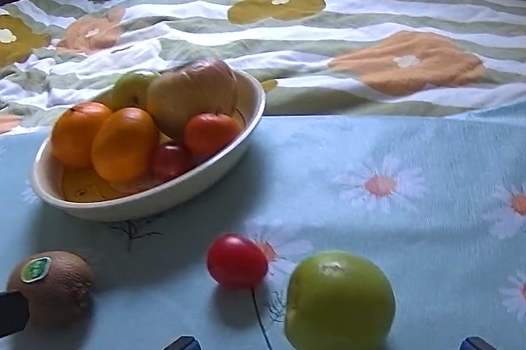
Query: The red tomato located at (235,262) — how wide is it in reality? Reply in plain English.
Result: Around 35mm across.
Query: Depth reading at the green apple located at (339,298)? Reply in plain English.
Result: That's 199mm.
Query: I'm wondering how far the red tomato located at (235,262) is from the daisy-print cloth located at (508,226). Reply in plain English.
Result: About 169mm.
